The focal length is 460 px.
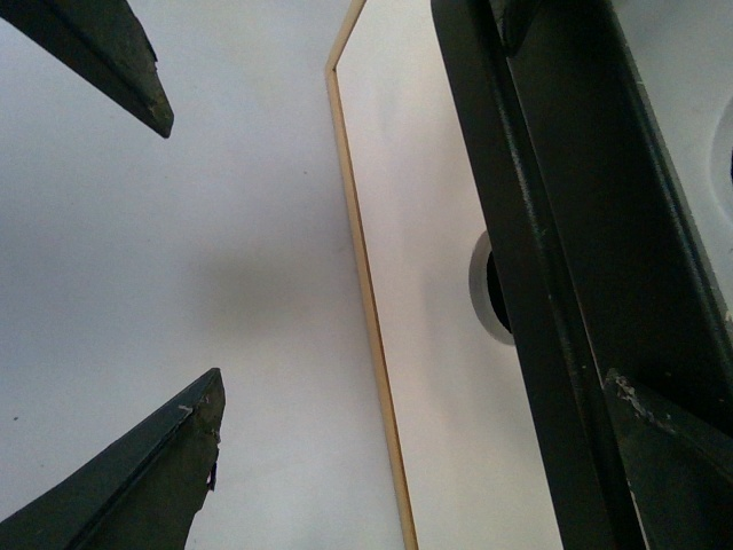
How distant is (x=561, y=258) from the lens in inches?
3.64

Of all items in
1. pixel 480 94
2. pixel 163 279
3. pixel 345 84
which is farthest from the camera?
pixel 345 84

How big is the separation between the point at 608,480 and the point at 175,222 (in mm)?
208

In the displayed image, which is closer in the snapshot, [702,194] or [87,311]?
[702,194]

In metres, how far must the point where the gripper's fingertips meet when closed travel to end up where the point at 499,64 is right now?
0.07

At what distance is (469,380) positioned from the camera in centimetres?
16.1

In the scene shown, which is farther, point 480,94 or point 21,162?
point 21,162

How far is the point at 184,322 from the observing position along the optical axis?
212 millimetres

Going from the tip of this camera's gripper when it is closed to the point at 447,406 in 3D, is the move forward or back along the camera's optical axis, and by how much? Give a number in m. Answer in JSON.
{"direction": "forward", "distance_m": 0.076}

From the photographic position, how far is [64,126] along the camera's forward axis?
0.712ft

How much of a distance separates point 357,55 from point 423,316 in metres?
0.14

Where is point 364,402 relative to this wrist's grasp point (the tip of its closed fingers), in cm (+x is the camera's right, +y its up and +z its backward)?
(-0.9, -4.0, -13.2)

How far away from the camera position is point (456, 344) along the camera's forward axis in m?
0.17

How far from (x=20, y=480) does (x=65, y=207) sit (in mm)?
115

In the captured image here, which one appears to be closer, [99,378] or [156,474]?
[156,474]

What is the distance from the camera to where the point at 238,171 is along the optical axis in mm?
243

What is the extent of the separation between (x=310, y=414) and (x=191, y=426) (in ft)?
0.47

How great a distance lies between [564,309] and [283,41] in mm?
258

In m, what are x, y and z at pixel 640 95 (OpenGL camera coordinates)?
(0.056, 0.038, -0.093)

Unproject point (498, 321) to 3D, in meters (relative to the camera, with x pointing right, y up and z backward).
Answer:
(0.041, -0.013, -0.143)

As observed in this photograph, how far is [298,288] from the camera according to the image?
23.7cm

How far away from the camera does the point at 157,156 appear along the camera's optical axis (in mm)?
229

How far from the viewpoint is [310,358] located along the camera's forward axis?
229 millimetres

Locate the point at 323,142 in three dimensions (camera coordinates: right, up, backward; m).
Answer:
(-0.025, 0.081, -0.267)

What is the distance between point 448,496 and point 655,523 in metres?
0.11

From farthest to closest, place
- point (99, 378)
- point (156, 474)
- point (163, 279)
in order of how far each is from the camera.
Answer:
point (163, 279) → point (99, 378) → point (156, 474)

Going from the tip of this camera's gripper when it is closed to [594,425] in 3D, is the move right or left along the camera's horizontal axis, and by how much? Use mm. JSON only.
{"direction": "right", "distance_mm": 35}
